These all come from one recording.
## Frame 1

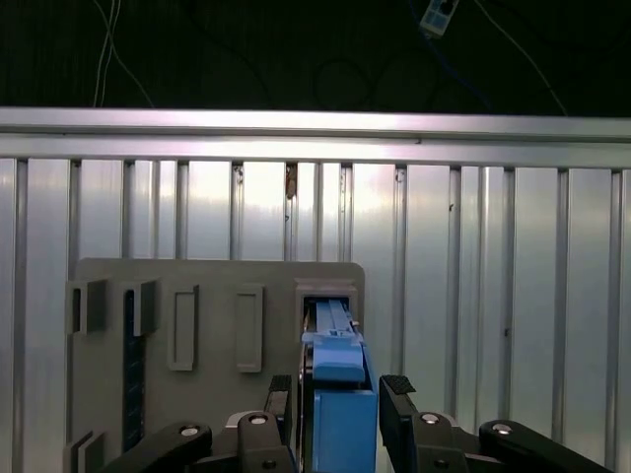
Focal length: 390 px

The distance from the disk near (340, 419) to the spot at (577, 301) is 9.8 inches.
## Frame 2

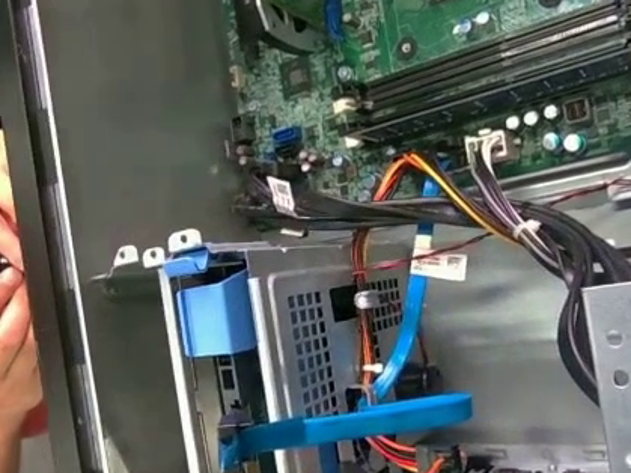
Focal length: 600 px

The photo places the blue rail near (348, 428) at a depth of 6.8 inches.
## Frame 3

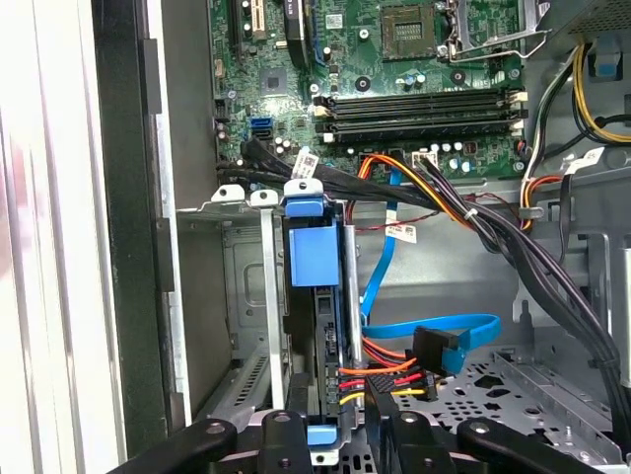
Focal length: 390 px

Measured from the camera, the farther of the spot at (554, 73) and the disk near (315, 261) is the spot at (554, 73).
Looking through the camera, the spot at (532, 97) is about 12.3 inches away.
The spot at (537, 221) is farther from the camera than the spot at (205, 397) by 1.6 inches.
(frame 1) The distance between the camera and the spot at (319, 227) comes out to 11.4 inches.
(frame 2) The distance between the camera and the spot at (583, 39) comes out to 10.7 inches.
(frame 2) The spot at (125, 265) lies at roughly 9.8 inches from the camera.
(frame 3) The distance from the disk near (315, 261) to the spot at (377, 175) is 5.4 inches.
